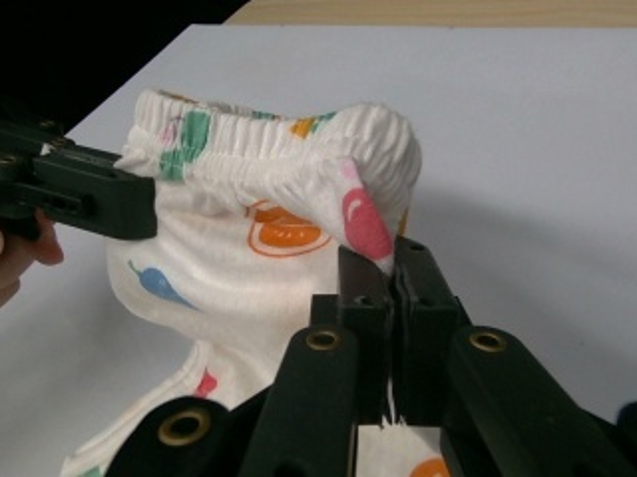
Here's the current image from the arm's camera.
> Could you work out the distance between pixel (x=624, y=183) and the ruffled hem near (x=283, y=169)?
Around 5.6 in, point to point.
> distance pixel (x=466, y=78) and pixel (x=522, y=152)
That's roughly 3.0 in.
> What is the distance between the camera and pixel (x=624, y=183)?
Maybe 6.6 in.
